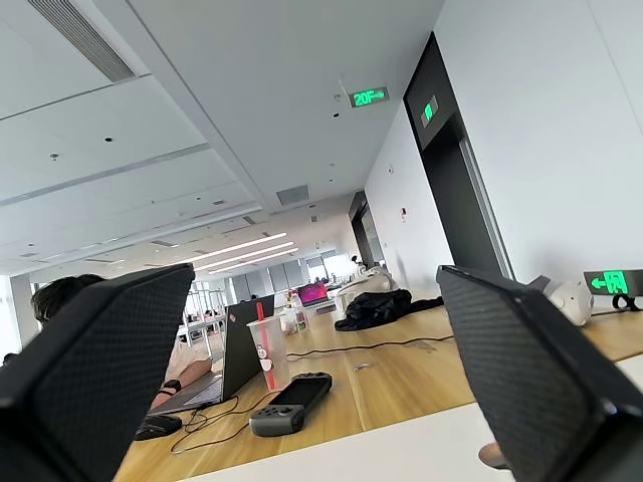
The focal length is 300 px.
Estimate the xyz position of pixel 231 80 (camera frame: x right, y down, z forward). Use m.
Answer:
(-0.627, -1.217, 2.102)

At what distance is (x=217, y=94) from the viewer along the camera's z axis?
218.9 cm

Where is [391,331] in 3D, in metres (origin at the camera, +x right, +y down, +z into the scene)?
(0.229, 0.249, 1.013)

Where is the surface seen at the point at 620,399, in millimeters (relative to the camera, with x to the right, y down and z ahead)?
(42, 20, 42)

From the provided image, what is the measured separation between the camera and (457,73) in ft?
6.843

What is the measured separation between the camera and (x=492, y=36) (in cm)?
170.5

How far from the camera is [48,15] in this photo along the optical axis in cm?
142.1

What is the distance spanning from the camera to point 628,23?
105.1cm

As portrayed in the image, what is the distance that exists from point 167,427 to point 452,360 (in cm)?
61.5

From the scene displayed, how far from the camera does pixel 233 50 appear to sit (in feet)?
6.154

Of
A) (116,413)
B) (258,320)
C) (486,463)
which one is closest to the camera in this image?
(116,413)

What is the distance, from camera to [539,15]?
55.00 inches

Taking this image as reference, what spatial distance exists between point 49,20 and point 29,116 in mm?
807

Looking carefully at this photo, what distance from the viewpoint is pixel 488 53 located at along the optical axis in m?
1.774

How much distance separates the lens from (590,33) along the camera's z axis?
3.929ft

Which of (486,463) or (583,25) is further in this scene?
(583,25)

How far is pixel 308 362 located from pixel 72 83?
2212 mm

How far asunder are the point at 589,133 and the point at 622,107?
17.0 cm

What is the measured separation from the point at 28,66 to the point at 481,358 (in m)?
2.521

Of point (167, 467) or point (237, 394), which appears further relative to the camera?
point (237, 394)

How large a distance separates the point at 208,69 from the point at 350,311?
1.775m

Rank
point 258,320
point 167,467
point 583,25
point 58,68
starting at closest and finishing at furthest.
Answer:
point 167,467 → point 258,320 → point 583,25 → point 58,68

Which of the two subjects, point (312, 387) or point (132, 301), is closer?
point (132, 301)
